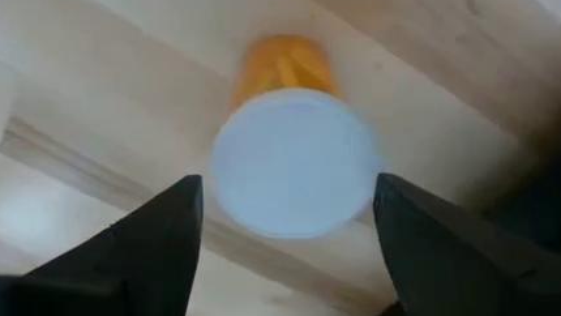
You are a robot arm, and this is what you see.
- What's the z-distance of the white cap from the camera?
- about 0.109 m
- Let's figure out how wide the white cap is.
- about 0.043 m
